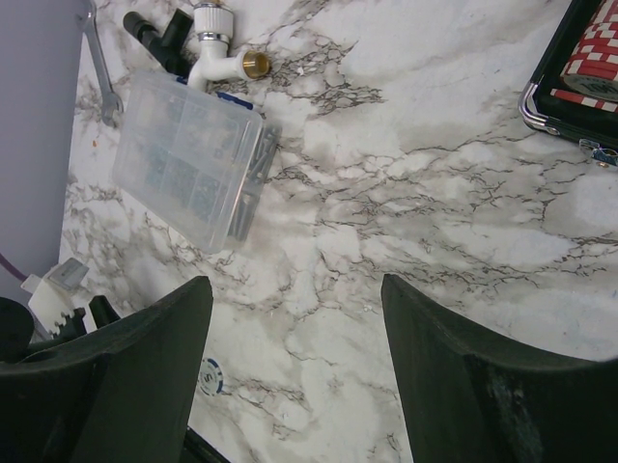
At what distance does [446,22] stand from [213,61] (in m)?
0.223

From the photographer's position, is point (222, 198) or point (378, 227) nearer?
point (378, 227)

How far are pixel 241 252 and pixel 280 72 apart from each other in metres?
0.176

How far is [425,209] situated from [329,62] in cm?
15.2

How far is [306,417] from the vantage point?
336 mm

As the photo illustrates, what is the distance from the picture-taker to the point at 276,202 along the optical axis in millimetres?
355

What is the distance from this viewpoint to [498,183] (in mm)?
244

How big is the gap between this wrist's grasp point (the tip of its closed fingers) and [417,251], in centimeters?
15.2

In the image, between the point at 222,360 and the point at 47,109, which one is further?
the point at 47,109

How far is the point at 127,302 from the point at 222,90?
0.312 m

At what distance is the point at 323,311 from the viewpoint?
0.324 m

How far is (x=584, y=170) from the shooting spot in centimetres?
21.8

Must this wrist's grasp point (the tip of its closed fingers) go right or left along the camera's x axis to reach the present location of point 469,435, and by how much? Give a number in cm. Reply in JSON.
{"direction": "right", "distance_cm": 3.4}

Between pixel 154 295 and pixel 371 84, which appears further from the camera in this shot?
pixel 154 295

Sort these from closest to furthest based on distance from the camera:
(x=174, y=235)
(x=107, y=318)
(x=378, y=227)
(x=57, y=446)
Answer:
(x=57, y=446)
(x=378, y=227)
(x=107, y=318)
(x=174, y=235)

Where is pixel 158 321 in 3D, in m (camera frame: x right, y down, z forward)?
(-0.039, 0.023, 0.097)

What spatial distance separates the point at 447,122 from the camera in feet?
0.865

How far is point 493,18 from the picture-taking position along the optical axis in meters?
0.245

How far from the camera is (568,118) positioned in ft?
0.633

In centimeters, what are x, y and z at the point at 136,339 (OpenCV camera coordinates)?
(-4.0, 2.4, 8.5)

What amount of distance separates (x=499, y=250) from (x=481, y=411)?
20.7cm

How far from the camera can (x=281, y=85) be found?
352mm

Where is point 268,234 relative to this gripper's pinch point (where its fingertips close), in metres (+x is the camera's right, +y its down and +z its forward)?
(-0.034, -0.018, 0.212)

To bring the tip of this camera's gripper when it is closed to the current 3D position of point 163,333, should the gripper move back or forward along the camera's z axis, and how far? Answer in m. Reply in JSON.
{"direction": "back", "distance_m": 0.050}

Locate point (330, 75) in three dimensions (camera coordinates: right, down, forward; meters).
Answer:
(0.016, -0.134, 0.320)

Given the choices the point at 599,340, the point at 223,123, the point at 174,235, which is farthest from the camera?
the point at 174,235

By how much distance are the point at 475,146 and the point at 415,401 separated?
0.664 feet
